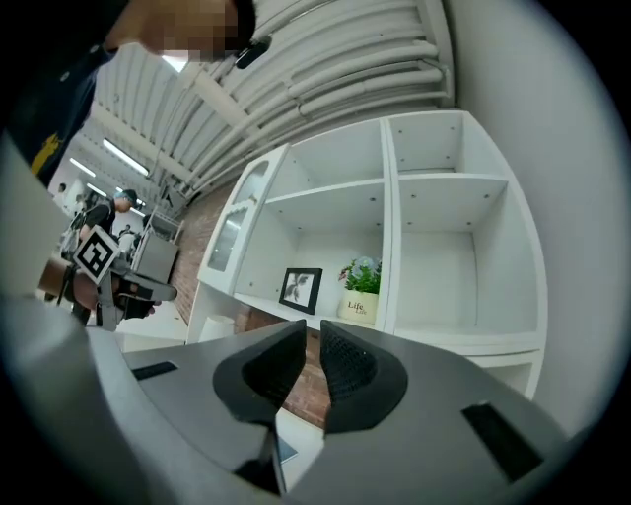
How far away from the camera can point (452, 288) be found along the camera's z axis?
1.122 feet

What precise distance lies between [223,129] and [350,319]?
239.8 cm

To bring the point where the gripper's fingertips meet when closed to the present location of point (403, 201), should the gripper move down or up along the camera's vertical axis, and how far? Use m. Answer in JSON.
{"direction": "up", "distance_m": 0.176}

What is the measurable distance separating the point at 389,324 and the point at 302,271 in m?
0.266

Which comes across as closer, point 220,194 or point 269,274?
point 269,274

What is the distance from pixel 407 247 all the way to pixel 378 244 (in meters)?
0.101

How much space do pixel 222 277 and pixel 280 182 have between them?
414 millimetres

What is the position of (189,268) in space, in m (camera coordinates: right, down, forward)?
(-1.499, 0.222, 1.461)

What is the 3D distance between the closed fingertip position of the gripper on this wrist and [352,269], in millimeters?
309

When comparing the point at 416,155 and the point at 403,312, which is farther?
the point at 416,155

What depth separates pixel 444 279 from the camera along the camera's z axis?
363 millimetres

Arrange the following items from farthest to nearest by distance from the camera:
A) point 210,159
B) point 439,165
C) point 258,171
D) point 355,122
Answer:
point 210,159, point 355,122, point 258,171, point 439,165

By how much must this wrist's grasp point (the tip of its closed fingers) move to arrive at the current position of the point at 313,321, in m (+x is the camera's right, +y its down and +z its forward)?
(0.001, 0.083, 0.163)

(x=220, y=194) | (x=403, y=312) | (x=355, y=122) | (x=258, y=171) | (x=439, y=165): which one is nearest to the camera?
(x=403, y=312)

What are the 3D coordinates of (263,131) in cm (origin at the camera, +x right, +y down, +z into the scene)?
(-46.4, -105.5, 108.5)

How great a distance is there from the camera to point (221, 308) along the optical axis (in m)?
0.626

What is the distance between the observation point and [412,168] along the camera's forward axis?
0.524m

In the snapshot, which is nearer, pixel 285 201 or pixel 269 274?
pixel 285 201

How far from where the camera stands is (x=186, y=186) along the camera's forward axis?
2070 mm

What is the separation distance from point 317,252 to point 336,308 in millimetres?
228

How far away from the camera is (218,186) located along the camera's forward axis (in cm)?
204.5

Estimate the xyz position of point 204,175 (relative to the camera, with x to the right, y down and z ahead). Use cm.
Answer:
(-165.7, -111.8, 178.4)

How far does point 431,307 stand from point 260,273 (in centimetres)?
55.4

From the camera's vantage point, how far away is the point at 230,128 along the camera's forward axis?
141.1 cm

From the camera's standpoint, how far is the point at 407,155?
47.9cm

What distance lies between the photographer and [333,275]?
536 millimetres

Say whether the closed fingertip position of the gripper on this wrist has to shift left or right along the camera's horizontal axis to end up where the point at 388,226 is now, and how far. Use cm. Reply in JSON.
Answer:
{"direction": "right", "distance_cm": 14.5}
